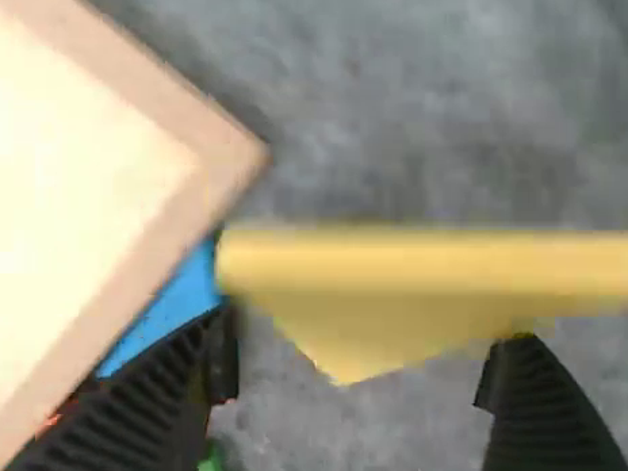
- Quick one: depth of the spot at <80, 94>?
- Maybe 13.0 centimeters.
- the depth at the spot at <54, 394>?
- 14.9 centimeters from the camera.
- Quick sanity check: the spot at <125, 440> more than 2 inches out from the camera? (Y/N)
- Y
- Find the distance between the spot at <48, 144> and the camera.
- Roughly 13.4 centimeters from the viewpoint.
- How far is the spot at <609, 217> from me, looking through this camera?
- Maybe 15.3 centimeters.
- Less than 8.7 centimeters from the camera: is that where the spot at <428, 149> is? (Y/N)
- N
